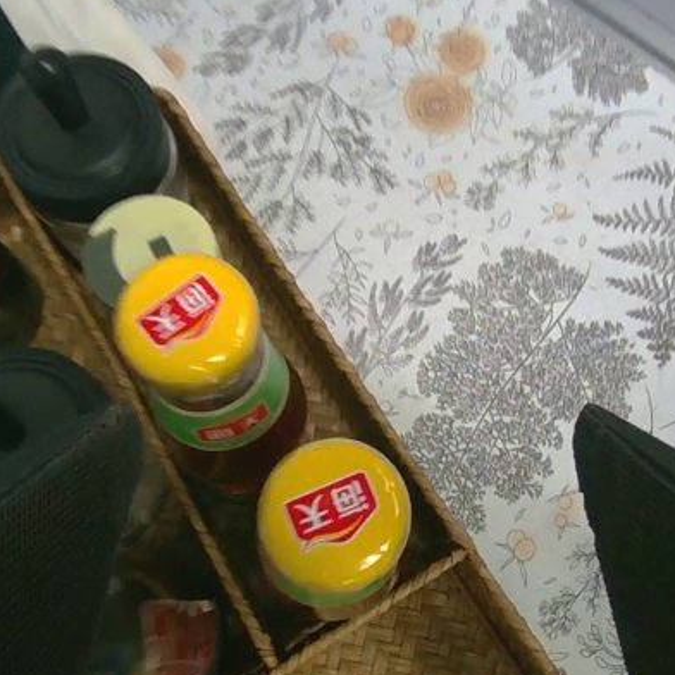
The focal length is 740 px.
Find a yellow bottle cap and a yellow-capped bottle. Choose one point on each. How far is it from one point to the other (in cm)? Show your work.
Yellow bottle cap: at (186, 321), depth ≈ 16.9 cm
Yellow-capped bottle: at (222, 383), depth ≈ 17.8 cm
Gap in the image plane ≈ 1.6 cm
Depth gap = 17.8 - 16.9 = 0.9 cm
Distance = √(gap in the image plane² + depth gap²) = √(1.6² + 0.9²) = 1.8 cm
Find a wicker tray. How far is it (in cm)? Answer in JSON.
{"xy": [434, 658], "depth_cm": 32.5}
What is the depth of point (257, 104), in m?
0.41
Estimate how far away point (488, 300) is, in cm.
38.5
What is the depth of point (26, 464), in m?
0.11
